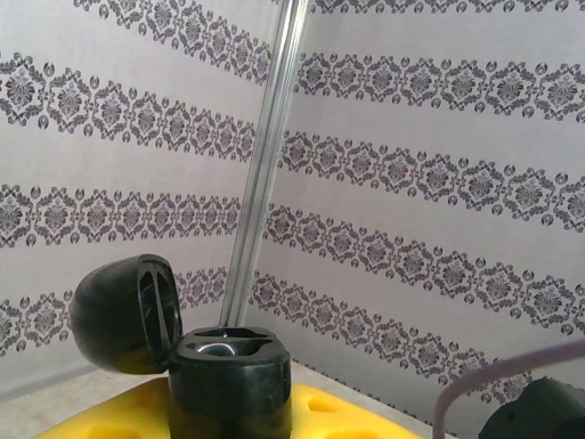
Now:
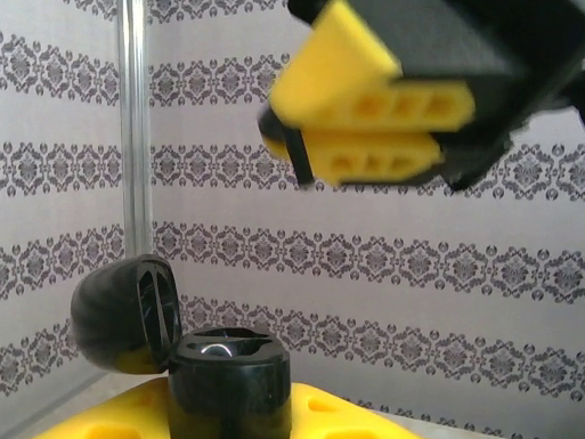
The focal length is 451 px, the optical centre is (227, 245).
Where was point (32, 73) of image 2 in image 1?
[200, 39]
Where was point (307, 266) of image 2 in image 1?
[418, 278]
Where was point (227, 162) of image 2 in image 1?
[359, 159]
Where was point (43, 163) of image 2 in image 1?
[190, 124]
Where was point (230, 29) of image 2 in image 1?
[394, 27]
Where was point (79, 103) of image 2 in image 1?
[232, 75]
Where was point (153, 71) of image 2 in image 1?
[304, 58]
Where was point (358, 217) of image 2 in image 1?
[488, 239]
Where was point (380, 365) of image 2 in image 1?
[475, 398]
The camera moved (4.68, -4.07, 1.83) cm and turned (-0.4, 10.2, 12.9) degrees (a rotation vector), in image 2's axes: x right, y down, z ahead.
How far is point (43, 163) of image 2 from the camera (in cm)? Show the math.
Same point in image 1: (190, 124)
Lens distortion: small
With the camera's turn undone = (190, 124) rotated by (0.4, -10.2, -12.9) degrees = (80, 137)
Shift in x = 80 − 43 = 37 px
Pixels from centre = 80 − 227 = -147 px
Depth = (focal length × move right − pixels from centre × move ahead) / shift = (451 × 4.68 − (-147) × 1.83) / 37 = (2110.68 − (-269.01)) / 37 = 2379.69 / 37 = 64.3 cm
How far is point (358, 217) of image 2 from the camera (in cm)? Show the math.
Same point in image 1: (488, 239)
Lens distortion: small
With the camera's turn undone = (488, 239) rotated by (0.4, -10.2, -12.9) degrees = (383, 191)
Shift in y = 191 − 217 = -26 px
Pixels from centre = 191 − 245 = -54 px
Depth = (focal length × move down − pixels from centre × move ahead) / shift = (451 × (-4.07) − (-54) × 1.83) / (-26) = (-1835.57 − (-98.82)) / (-26) = -1736.75 / (-26) = 66.8 cm
